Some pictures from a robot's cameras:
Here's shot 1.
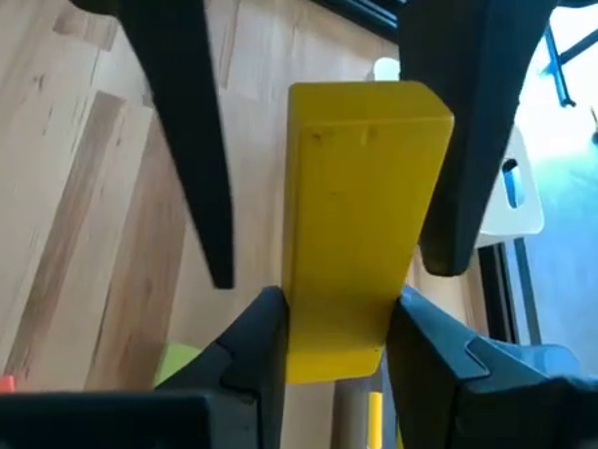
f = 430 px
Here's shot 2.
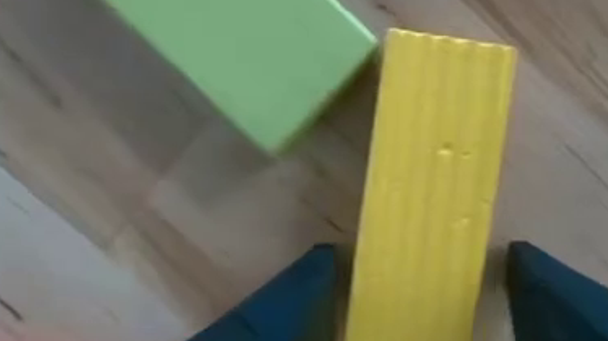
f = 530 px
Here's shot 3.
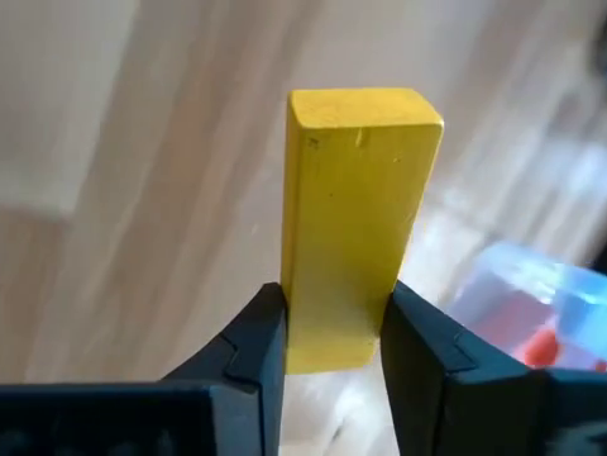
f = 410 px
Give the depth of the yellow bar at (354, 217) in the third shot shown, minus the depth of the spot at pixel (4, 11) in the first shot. -0.247 m
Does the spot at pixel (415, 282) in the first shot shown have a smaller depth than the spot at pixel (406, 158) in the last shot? no
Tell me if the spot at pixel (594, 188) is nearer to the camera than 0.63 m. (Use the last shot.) yes
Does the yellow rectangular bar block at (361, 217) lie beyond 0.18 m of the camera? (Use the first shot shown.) no
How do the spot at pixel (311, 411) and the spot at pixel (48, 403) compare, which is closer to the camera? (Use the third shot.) the spot at pixel (48, 403)
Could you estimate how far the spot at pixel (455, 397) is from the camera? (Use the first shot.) 0.062 m
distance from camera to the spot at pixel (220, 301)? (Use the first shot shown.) 0.324 m
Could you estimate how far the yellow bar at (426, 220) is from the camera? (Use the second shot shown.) 0.095 m
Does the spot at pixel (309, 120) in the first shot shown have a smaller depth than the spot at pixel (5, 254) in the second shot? yes
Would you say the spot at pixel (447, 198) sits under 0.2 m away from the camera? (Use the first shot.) yes
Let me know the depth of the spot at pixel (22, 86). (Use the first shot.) 0.309 m
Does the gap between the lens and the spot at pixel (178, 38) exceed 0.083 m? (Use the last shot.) yes
